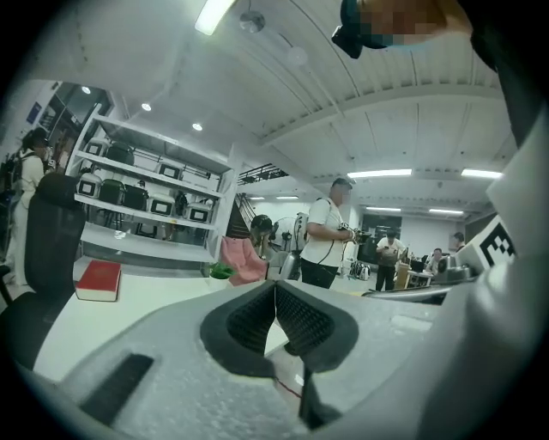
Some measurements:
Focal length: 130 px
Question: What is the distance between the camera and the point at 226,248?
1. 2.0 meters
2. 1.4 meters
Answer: 1. 2.0 meters

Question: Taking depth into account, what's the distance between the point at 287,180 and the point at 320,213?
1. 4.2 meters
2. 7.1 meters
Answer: 1. 4.2 meters

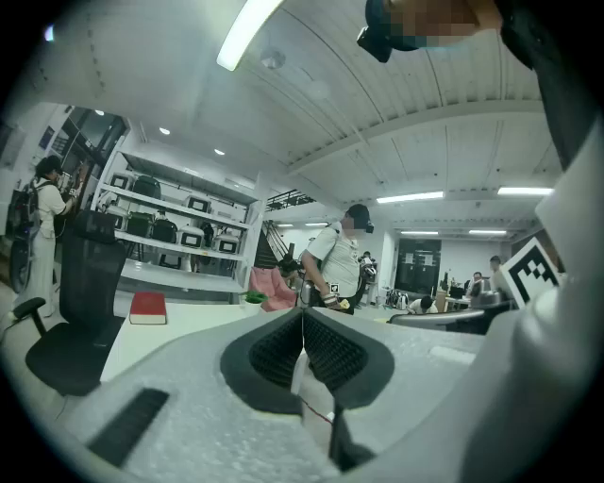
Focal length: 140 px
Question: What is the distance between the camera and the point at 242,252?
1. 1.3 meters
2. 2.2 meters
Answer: 2. 2.2 meters

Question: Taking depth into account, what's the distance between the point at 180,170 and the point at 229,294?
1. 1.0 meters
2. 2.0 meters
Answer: 2. 2.0 meters

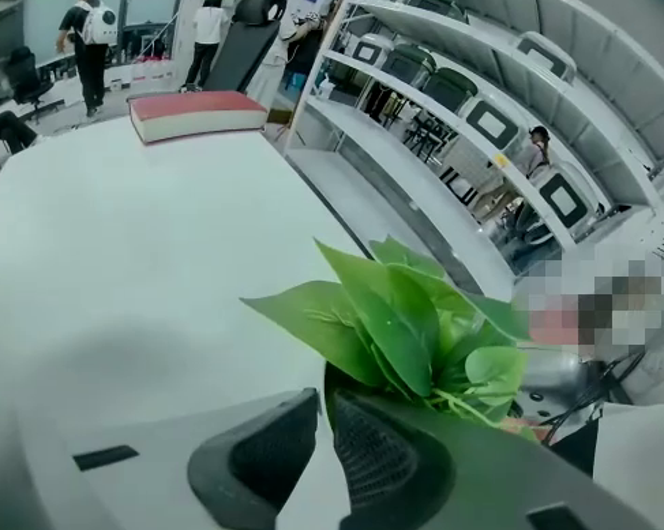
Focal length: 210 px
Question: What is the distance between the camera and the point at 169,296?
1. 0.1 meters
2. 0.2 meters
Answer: 2. 0.2 meters

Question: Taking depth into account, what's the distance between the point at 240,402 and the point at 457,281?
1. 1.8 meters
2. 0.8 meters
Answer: 1. 1.8 meters

